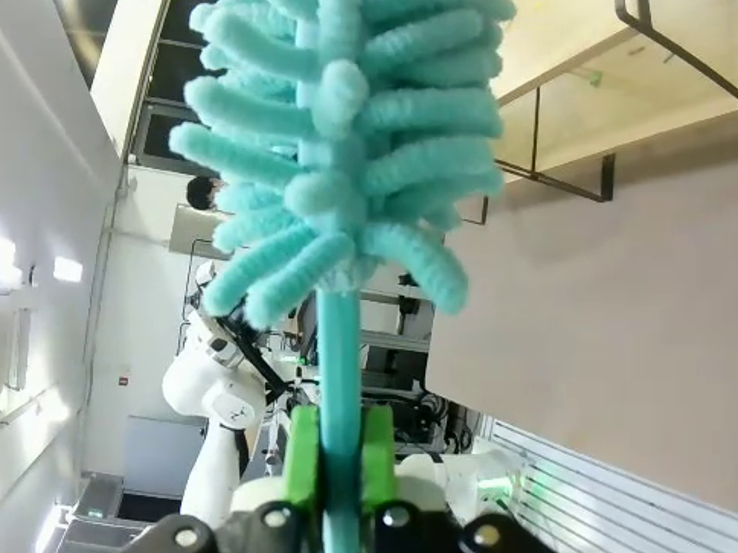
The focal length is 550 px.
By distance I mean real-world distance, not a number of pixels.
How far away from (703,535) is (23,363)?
374.3 centimetres

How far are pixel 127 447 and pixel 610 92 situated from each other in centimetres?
633.2

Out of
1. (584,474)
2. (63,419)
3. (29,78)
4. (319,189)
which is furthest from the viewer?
(63,419)

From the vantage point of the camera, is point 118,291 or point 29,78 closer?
point 29,78

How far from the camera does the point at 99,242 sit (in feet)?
18.49

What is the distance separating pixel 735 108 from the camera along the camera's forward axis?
0.45 meters

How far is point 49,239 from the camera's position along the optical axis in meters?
3.73

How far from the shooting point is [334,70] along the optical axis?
9.7cm

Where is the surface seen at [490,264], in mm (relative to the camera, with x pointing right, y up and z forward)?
(267, 28, 1190)

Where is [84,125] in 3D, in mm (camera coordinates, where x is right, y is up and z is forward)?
(-2469, 1349, 4235)

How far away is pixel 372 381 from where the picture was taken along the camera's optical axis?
108.55 inches

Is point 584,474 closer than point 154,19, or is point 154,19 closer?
point 584,474

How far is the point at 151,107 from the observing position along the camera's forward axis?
6519 mm

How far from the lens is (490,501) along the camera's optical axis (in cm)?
113.9

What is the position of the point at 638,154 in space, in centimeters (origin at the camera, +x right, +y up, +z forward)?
(43.3, 19.7, 79.6)

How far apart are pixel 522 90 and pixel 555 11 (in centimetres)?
9.4

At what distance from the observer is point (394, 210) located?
0.11m

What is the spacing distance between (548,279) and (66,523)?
17.919 ft

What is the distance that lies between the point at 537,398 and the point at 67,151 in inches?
165.62

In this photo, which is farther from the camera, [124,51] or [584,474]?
[124,51]

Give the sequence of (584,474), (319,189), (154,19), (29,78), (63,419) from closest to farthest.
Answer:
1. (319,189)
2. (584,474)
3. (29,78)
4. (63,419)
5. (154,19)

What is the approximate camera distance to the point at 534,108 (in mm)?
817

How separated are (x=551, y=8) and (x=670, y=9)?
0.20 meters
